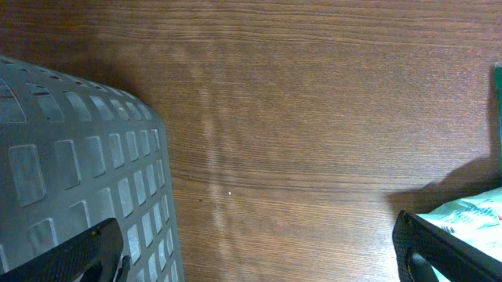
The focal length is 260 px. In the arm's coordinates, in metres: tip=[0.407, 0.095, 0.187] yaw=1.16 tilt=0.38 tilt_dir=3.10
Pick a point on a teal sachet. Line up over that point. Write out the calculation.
Teal sachet: at (471, 215)
Spot straight below the gripper: (275, 153)
Gap right in the image ≈ 0.191 m
Gap up in the image ≈ -0.050 m
Image right, in the arm's axes = (cos(yaw), sin(yaw)) = (cos(1.16), sin(1.16)) = (0.399, 0.917)
Image up, in the arm's axes = (-sin(yaw), cos(yaw)) = (-0.917, 0.399)
Move = gap right × image right + gap up × image up = 0.191 × (0.399, 0.917) + (-0.050) × (-0.917, 0.399) = (0.122, 0.155) m
New position = tip + move = (0.407, 0.095) + (0.122, 0.155) = (0.529, 0.250) m
Distance to move = √(0.122² + 0.155²) = 0.197 m
Lined up already (within 0.02 m)? 0.197 ≥ 0.02, so no
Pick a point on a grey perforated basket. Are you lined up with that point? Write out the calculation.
Grey perforated basket: at (71, 157)
Spot straight below the gripper: (275, 153)
Gap right in the image ≈ -0.104 m
Gap up in the image ≈ 0.019 m
Image right, in the arm's axes = (cos(yaw), sin(yaw)) = (cos(1.16), sin(1.16)) = (0.399, 0.917)
Image up, in the arm's axes = (-sin(yaw), cos(yaw)) = (-0.917, 0.399)
Move = gap right × image right + gap up × image up = -0.104 × (0.399, 0.917) + 0.019 × (-0.917, 0.399) = (-0.059, -0.088) m
New position = tip + move = (0.407, 0.095) + (-0.059, -0.088) = (0.348, 0.007) m
Distance to move = √((-0.059)² + (-0.088)²) = 0.106 m
Lined up (within 0.02 m)? 0.106 ≥ 0.02, so no
